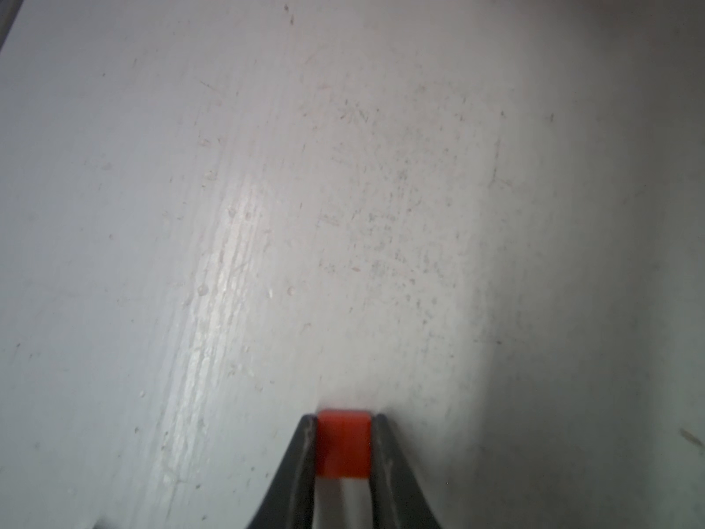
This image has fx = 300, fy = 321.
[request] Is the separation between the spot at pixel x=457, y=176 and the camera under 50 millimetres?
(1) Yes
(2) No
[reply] (2) No
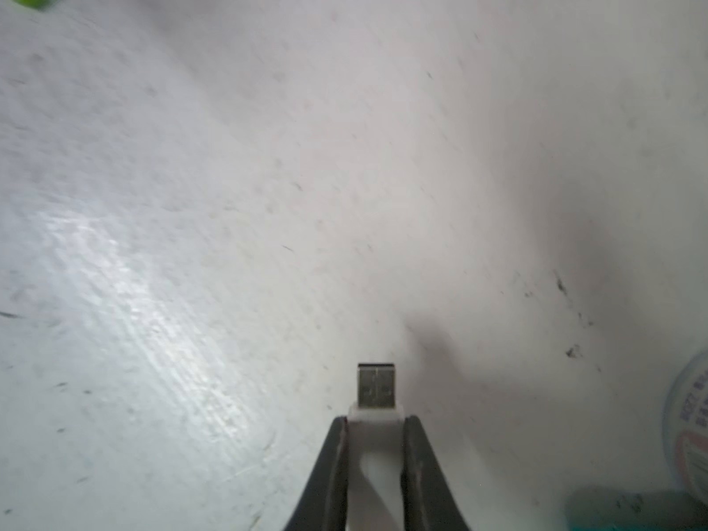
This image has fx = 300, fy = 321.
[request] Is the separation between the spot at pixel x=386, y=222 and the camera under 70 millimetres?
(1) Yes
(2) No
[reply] (2) No
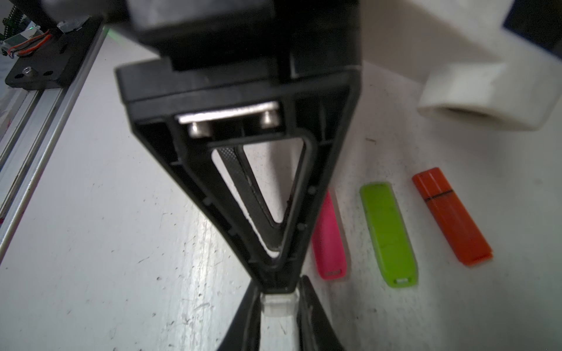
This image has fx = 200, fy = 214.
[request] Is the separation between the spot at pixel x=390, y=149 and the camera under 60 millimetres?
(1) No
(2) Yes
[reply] (1) No
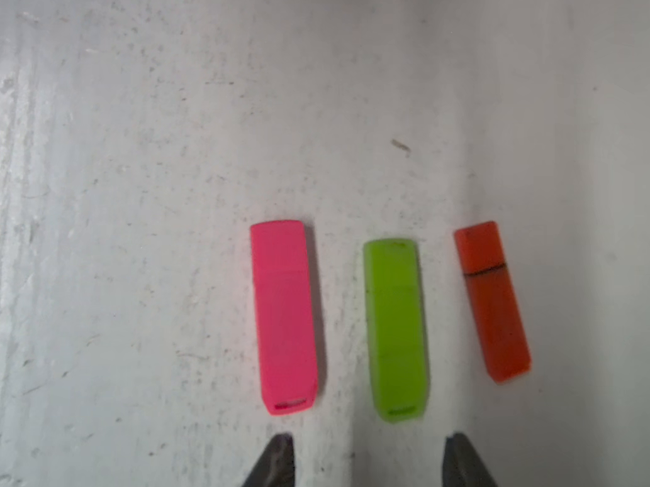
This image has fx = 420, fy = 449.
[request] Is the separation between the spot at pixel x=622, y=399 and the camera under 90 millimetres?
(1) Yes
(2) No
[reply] (2) No
